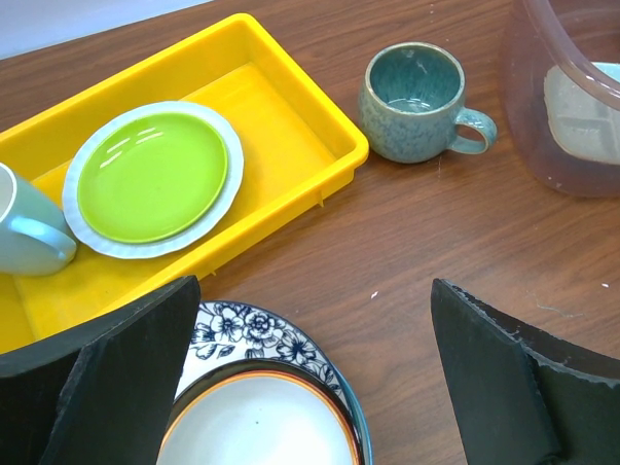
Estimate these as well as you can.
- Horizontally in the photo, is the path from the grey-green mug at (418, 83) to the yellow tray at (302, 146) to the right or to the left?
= left
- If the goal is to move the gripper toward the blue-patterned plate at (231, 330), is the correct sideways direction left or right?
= left
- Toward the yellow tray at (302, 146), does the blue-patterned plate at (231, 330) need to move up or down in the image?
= up
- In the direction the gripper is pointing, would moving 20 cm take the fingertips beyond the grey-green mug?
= no
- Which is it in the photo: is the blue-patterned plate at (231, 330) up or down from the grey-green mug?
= down
